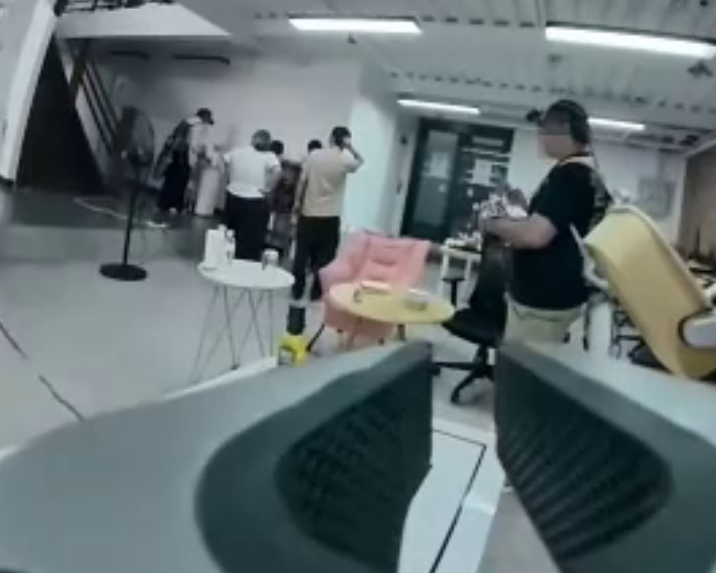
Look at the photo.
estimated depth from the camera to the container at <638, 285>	0.3 m
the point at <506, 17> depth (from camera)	2.8 m
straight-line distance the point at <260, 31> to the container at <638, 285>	5.0 m
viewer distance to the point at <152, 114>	5.5 m
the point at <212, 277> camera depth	2.0 m
